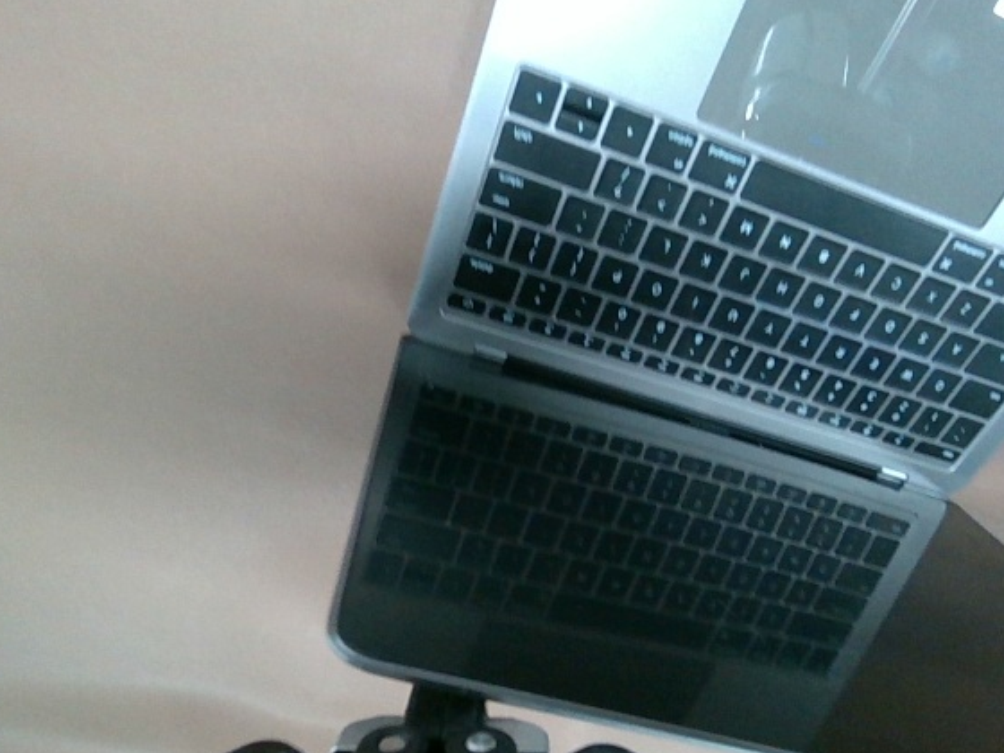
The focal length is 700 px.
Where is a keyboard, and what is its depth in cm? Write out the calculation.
Position in the image: (631, 239)
Endpoints: (726, 391), (799, 173)
Apparent size = √((799 − 726)² + (391 − 173)²) = 230 px
Real size ≈ 9.9 cm
Depth = focal length × real size / apparent size = 700 × 9.9 / 230 = 30.1 cm
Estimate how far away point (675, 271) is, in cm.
29.8
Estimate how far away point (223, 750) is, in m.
0.473
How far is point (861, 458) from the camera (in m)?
0.351
